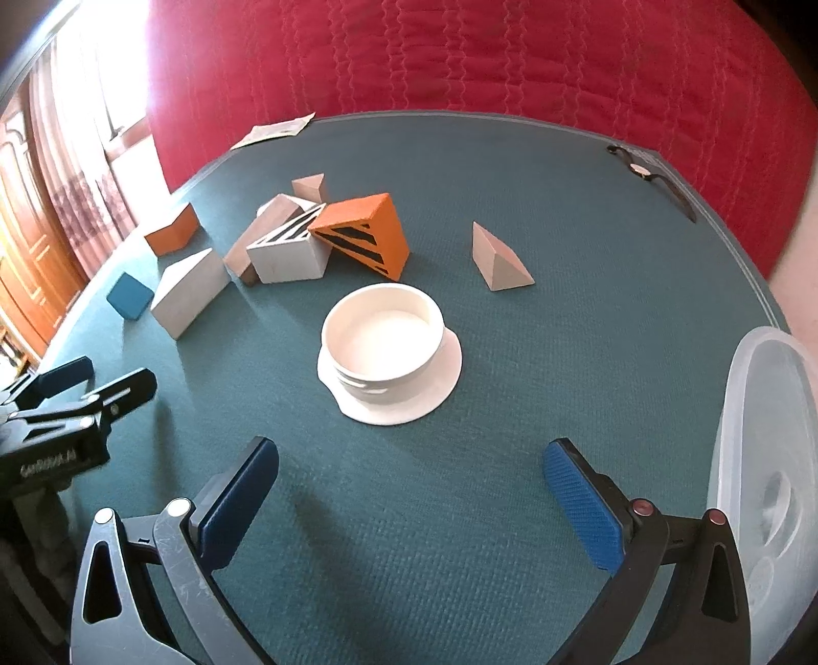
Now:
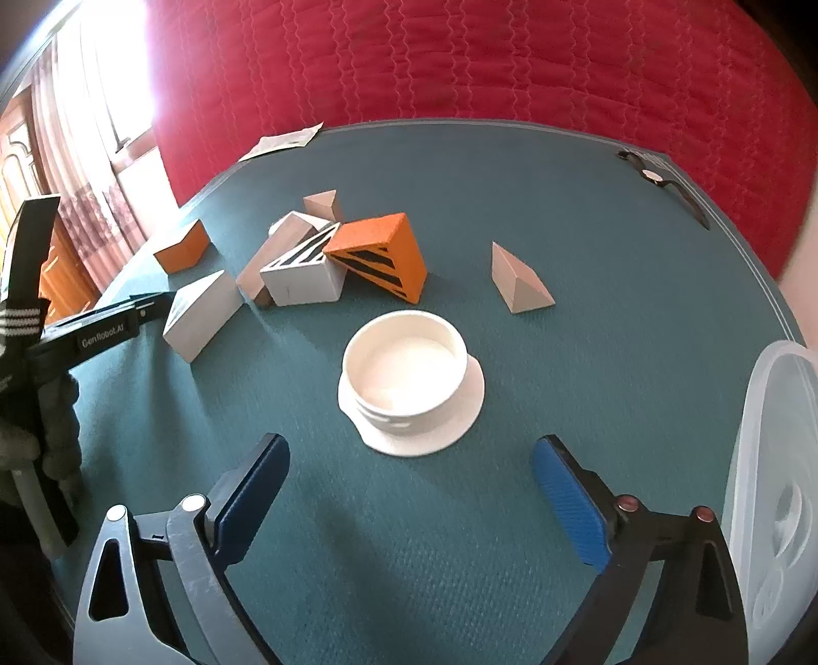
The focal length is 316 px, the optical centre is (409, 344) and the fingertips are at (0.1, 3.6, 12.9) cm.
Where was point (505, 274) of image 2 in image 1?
[485, 252]
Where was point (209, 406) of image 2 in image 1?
[193, 381]
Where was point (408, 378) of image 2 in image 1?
[385, 346]
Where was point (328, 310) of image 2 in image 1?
[312, 287]
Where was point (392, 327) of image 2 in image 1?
[371, 298]
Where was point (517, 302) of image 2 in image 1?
[496, 279]
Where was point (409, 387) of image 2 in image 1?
[386, 354]
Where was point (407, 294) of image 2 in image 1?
[389, 271]
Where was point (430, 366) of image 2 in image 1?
[407, 335]
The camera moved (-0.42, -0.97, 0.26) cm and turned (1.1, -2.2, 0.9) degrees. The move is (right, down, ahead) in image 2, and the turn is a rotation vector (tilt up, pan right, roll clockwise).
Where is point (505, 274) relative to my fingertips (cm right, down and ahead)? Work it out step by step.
In image 1: (485, 252)
Lens distortion: small
With the camera's turn undone = (485, 252) rotated by (-1.1, 2.2, -0.9) degrees = (496, 256)
Shift in y = 256 − 274 = -18 px
Pixels from centre = 256 − 344 = -88 px
Depth = (focal length × move down − pixels from centre × move ahead) / shift = (316 × (-0.97) − (-88) × 0.26) / (-18) = (-306.52 − (-22.88)) / (-18) = -283.64 / (-18) = 15.8 cm
Right of the camera ≈ 5.1 cm
Down from the camera ≈ -3.7 cm
From the fingertips = (right, down, depth) − fingertips = (5.1, -3.7, 15.8) − (0.1, 3.6, 12.9) = (5.0, -7.3, 2.9) cm
Would closing now pinch that exact spot? no
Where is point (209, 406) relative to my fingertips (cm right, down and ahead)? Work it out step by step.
In image 1: (193, 381)
Lens distortion: too large to triangulate
Depth by eye ≈ 14.5 cm
Right of the camera ≈ -10.9 cm
Down from the camera ≈ 3.4 cm
From the fingertips = (right, down, depth) − fingertips = (-10.9, 3.4, 14.5) − (0.1, 3.6, 12.9) = (-11.0, -0.2, 1.6) cm
Would closing now pinch that exact spot? no
